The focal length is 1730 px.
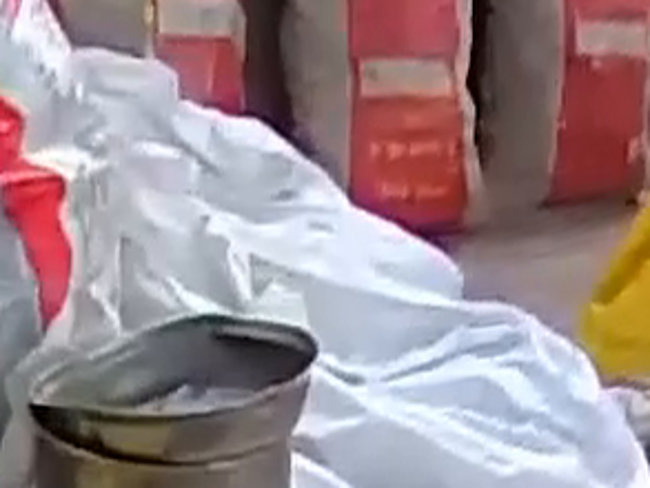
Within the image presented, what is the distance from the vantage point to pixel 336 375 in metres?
1.17

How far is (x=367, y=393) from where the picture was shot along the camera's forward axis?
3.833ft

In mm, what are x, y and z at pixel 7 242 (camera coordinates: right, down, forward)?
(-179, 0, 974)

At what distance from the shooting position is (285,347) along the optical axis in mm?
945

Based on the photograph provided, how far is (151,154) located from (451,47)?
152.9 centimetres

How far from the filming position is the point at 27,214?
1.00 meters

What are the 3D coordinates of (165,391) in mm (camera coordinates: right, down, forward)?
(-88, 81, 946)

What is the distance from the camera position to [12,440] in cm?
95.7

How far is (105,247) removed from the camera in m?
1.01

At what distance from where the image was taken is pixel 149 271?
120.2cm

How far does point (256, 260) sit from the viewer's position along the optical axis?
1237 millimetres

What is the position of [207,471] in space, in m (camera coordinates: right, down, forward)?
(-0.058, 0.112, 0.849)

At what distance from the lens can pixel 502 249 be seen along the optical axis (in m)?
2.70
